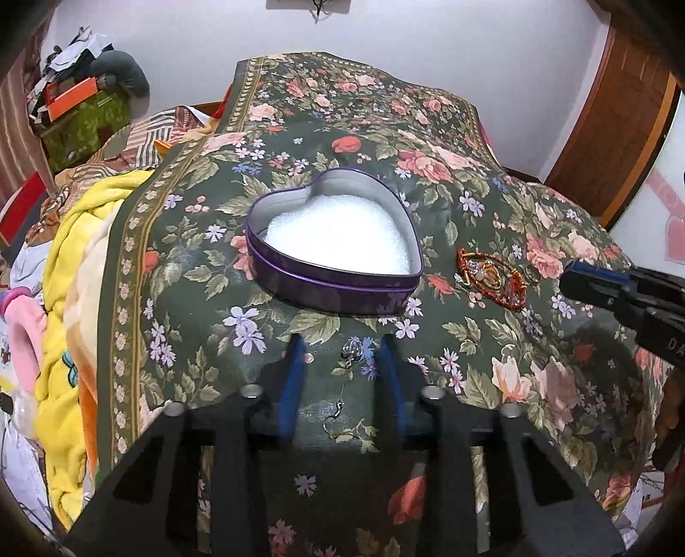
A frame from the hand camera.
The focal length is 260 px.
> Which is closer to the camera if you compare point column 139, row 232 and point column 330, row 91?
Point column 139, row 232.
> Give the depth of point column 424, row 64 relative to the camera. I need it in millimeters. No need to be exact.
Approximately 1065 millimeters.
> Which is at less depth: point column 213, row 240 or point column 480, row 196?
Point column 213, row 240.
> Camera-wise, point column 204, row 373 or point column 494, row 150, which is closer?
Point column 204, row 373.
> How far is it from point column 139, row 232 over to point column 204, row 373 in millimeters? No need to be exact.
Approximately 122 millimeters.
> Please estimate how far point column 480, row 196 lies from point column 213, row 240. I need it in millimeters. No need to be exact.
Approximately 227 millimeters.
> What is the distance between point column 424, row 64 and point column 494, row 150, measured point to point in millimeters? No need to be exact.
Approximately 873 millimeters.
